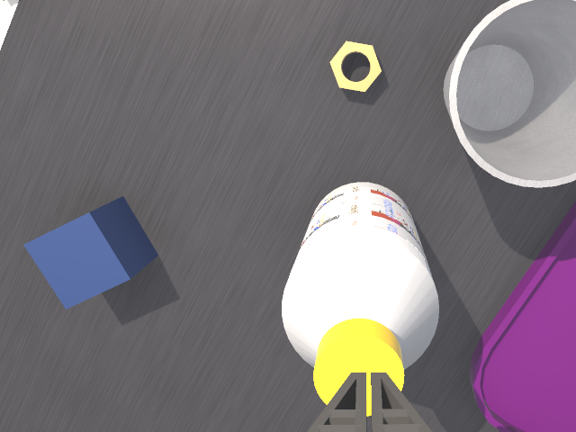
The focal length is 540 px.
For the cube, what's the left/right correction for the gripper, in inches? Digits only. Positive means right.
-6.0

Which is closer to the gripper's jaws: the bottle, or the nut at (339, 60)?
bottle

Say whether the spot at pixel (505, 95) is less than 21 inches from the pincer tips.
Yep.

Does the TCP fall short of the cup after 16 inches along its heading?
Nope.

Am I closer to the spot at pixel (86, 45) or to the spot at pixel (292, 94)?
spot at pixel (292, 94)

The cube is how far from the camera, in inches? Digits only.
11.9

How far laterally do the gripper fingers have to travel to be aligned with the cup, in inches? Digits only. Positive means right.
+3.9

